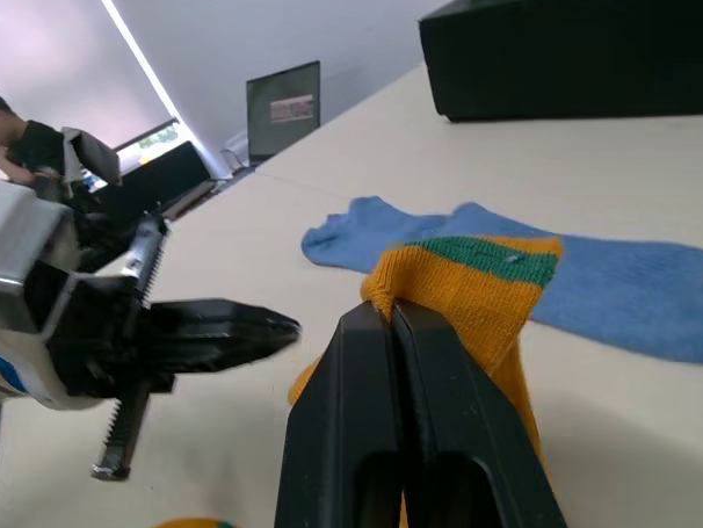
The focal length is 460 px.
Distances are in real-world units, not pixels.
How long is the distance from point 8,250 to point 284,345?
0.107 m

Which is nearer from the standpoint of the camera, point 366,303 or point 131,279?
point 366,303

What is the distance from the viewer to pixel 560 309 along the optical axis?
0.252 metres

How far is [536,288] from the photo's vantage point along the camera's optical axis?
10.1 centimetres

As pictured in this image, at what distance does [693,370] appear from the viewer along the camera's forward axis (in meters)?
0.202

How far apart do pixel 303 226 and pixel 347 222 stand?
0.215ft

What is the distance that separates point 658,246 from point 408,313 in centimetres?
23.7

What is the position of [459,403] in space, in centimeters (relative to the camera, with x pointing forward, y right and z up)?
(6.3, 1.5, -1.9)

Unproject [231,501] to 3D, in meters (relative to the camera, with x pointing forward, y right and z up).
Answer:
(0.237, -0.063, -0.126)

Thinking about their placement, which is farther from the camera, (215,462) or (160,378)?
(215,462)

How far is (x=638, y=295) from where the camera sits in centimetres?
23.7

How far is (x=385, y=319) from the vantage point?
0.088 meters

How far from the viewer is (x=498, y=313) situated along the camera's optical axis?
0.101 m

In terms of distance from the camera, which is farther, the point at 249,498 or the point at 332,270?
the point at 332,270

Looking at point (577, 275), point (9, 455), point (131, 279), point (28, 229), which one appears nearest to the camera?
point (28, 229)

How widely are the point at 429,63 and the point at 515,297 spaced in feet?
1.569

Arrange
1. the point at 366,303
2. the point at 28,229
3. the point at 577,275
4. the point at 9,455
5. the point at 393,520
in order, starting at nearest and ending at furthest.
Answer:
the point at 393,520, the point at 366,303, the point at 28,229, the point at 577,275, the point at 9,455

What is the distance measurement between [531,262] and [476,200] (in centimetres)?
29.3

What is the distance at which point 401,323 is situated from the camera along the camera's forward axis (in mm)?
83

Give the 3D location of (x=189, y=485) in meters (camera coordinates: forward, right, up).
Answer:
(0.256, -0.092, -0.126)

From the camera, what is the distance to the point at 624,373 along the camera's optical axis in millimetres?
213

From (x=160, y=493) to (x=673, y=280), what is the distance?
1.001 feet

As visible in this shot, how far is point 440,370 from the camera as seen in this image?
0.067 meters
